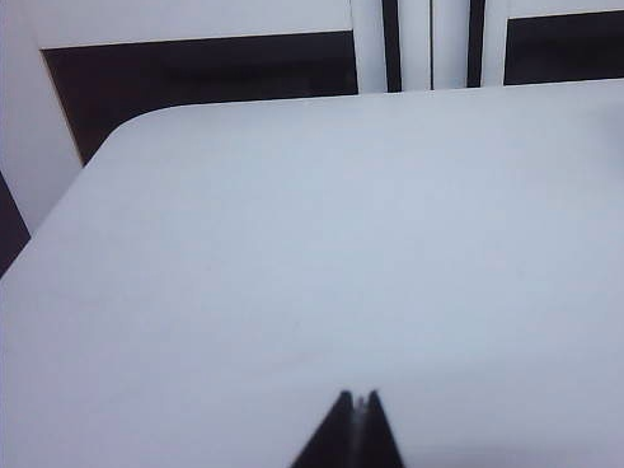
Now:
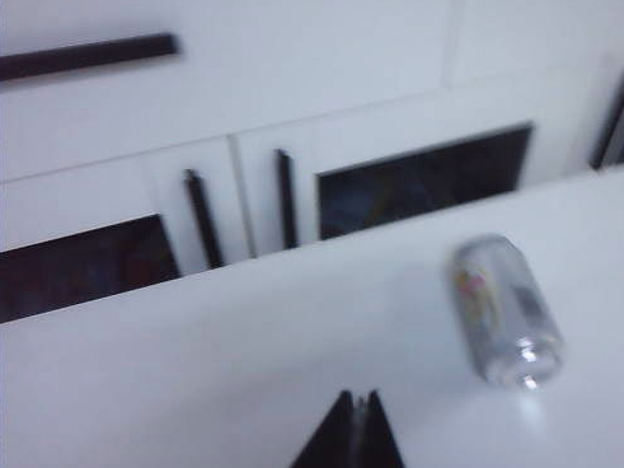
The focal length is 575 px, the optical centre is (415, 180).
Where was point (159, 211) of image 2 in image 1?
[352, 28]
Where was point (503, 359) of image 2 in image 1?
out of view
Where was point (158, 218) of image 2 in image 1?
[350, 36]
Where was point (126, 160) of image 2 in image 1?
out of view
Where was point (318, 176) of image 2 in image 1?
[512, 23]
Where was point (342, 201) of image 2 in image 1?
[533, 68]
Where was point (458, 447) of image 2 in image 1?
out of view
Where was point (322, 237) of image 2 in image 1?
hidden
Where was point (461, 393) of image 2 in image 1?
out of view
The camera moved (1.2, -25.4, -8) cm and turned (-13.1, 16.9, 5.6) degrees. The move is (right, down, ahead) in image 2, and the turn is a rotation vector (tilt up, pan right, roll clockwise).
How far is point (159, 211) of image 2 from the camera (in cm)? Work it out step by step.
In image 1: (352, 28)
Lens distortion: small
Without the rotation = (352, 28) rotated by (13.1, -16.9, -5.6) degrees = (127, -129)
Shift in y = -129 - 211 = -340 px
Pixels from centre = -129 - 180 = -309 px
Depth = (focal length * move down - pixels from centre * move ahead) / shift = (575 * (-25.4) - (-309) * (-8)) / (-340) = (-14605 - 2472) / (-340) = -17077 / (-340) = 50.2 cm
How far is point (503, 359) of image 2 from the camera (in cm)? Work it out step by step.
In image 1: out of view, so can't triangulate
Estimated depth: about 42.6 cm
